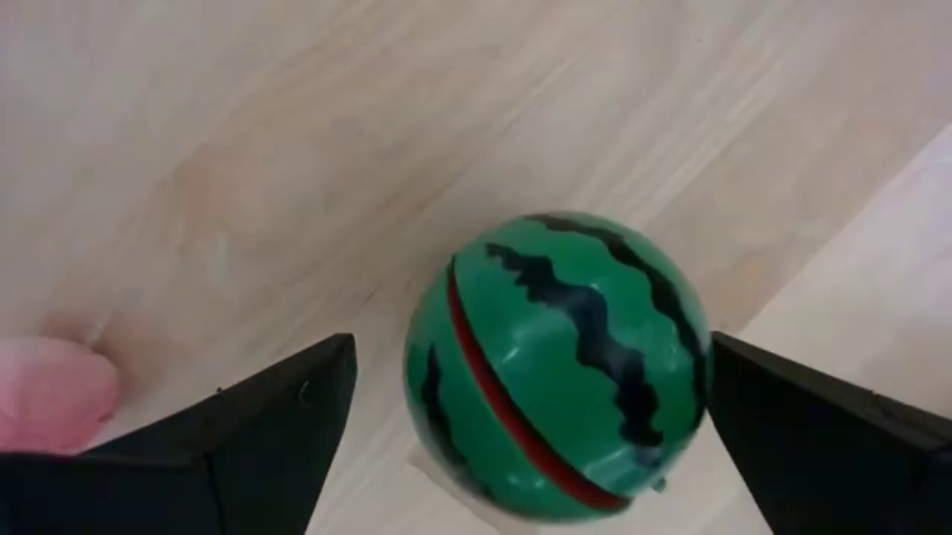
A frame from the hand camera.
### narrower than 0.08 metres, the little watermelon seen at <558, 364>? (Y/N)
Y

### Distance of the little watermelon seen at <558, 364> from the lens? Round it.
3 inches

